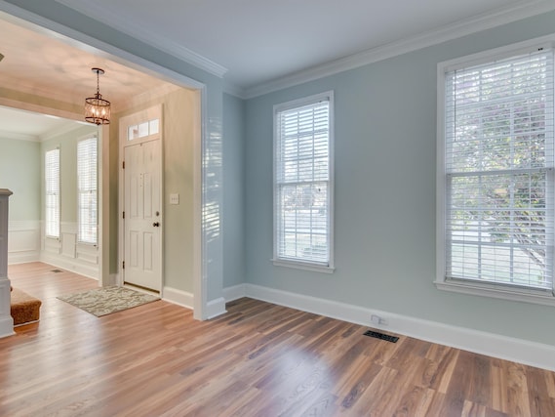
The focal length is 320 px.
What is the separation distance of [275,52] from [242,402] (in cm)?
306

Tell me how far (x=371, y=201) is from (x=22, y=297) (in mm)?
3849

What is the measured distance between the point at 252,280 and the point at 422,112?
2.83m

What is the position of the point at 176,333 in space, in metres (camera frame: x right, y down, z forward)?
(-0.99, 1.21, 3.08)

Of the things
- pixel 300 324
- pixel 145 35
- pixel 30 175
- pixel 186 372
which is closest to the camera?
pixel 186 372

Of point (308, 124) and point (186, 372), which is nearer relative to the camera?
point (186, 372)

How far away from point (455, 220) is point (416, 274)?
2.01ft

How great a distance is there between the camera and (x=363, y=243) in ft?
10.8

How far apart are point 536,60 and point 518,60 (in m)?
0.12

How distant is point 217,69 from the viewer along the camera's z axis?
3.56 meters

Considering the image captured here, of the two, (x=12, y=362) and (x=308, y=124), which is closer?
(x=12, y=362)

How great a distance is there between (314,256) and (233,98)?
90.5 inches

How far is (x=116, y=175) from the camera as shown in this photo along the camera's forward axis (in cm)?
491

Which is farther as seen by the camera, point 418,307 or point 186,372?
point 418,307

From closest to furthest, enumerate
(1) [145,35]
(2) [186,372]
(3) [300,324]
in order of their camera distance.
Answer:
(2) [186,372]
(1) [145,35]
(3) [300,324]

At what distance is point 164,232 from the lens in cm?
416

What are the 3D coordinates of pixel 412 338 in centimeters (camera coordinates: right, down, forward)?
(125, 121, 297)

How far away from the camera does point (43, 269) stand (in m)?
6.13

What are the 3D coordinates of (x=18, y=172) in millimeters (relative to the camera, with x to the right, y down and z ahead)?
(-5590, -776, 6766)

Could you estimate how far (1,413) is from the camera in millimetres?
1840

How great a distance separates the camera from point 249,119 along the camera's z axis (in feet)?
14.0

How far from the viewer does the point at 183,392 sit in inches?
82.5

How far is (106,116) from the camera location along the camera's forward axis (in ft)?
12.3
